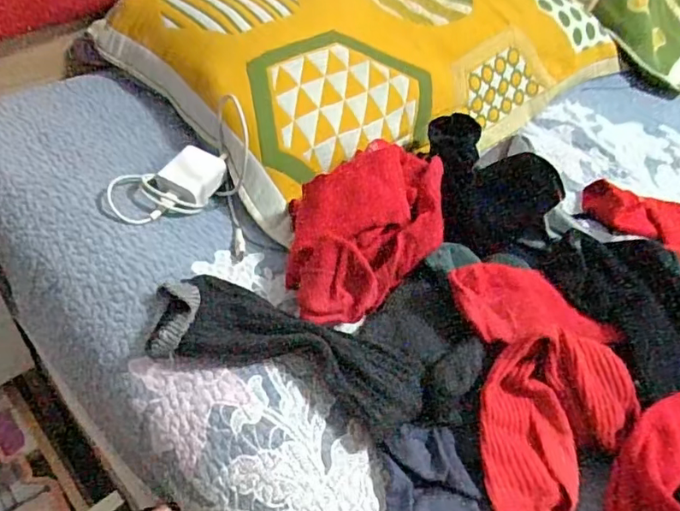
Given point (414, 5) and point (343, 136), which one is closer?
point (343, 136)

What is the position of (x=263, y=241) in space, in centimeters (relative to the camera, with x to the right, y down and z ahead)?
(-6.7, -1.2, 46.9)

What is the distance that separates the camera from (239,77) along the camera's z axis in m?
0.50

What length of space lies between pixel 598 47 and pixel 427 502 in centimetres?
62.0

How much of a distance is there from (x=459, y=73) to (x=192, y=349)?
1.356 feet

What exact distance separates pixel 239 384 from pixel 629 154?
1.715 ft

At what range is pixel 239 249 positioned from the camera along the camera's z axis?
45.2cm

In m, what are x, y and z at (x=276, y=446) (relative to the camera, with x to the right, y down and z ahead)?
(-0.043, 0.128, 0.358)

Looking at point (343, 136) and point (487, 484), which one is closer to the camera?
point (487, 484)

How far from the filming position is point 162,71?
54.0 cm

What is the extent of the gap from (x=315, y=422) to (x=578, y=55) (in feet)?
1.88

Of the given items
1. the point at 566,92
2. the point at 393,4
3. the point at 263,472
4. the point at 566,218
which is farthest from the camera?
the point at 566,92

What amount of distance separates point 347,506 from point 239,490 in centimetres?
7.1

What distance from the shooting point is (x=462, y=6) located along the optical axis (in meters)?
0.64

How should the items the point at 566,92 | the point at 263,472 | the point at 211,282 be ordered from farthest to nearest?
1. the point at 566,92
2. the point at 211,282
3. the point at 263,472

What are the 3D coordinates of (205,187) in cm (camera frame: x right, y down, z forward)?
(-12.1, -6.0, 48.1)

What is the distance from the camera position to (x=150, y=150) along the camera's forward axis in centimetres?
51.7

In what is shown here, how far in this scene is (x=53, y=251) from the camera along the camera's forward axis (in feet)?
1.42

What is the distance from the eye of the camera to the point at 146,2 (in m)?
0.55

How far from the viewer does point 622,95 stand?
717mm

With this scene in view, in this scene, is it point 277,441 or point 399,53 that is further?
point 399,53

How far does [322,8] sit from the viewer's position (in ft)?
1.88

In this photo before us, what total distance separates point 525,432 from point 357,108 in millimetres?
323
